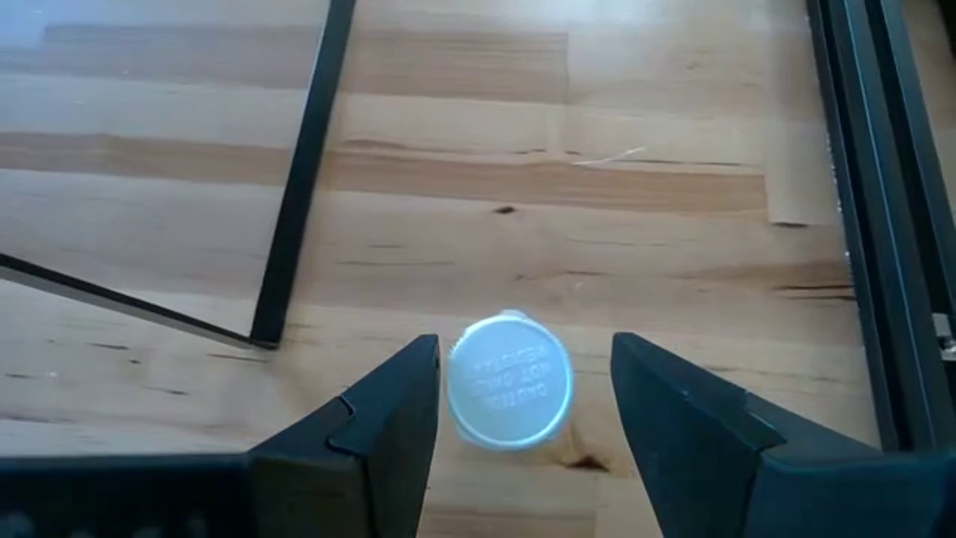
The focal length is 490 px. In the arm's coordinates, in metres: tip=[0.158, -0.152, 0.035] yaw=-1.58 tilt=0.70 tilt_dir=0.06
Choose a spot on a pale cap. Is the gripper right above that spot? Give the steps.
Pale cap: at (510, 380)
Going straight down, the gripper lands at: (533, 352)
Error right in the picture ≈ -0.005 m
Error up in the picture ≈ -0.007 m
Picture right, in the arm's axes = (cos(yaw), sin(yaw)) = (cos(-1.58), sin(-1.58)) = (-0.009, -1.000)
Picture up, in the arm's axes = (-sin(yaw), cos(yaw)) = (1.000, -0.009)
Move = error right * picture right + error up * picture up = -0.005 * (-0.009, -1.000) + (-0.007) * (1.000, -0.009) = (-0.007, 0.005) m
New position = tip + move = (0.158, -0.152) + (-0.007, 0.005) = (0.151, -0.147) m
Length of the move = sqrt((-0.007)^2 + 0.005^2) = 0.009 m
Lined up (within 0.02 m)? 0.009 < 0.02, so yes
